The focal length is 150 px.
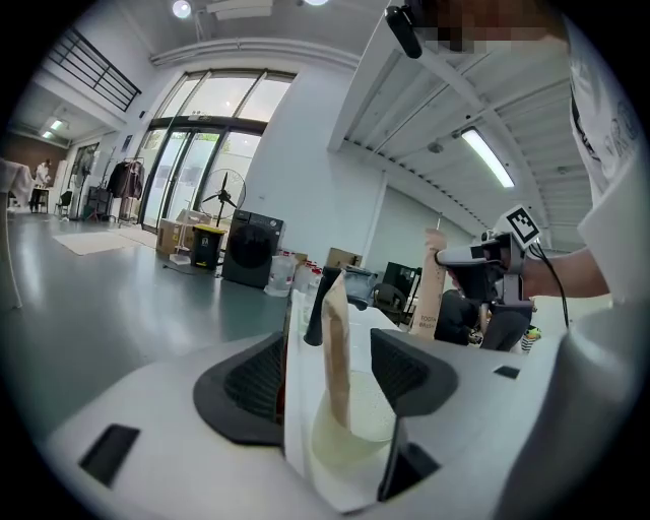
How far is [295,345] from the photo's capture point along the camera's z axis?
0.29 metres

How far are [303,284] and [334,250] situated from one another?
1034 millimetres

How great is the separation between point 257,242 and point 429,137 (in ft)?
8.82

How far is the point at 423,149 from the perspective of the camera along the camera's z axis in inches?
72.86

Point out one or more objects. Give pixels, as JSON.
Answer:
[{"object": "cup", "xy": [350, 432]}]

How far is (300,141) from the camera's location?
7.288ft

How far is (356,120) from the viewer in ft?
5.75

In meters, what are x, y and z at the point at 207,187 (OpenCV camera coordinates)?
(-2.188, -1.345, 2.281)

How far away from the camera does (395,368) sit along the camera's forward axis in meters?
0.08

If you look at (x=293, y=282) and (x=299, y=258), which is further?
(x=299, y=258)

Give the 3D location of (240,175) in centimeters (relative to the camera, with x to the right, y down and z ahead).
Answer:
(-147.9, -146.8, 226.5)

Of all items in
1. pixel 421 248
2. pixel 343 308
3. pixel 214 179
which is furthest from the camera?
pixel 421 248

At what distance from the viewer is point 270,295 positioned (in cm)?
163.3

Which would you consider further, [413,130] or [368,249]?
[368,249]

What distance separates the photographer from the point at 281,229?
1701 mm

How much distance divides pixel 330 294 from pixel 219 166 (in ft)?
11.41

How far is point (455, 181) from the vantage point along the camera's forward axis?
2.19 meters

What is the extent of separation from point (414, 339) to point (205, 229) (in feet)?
7.18
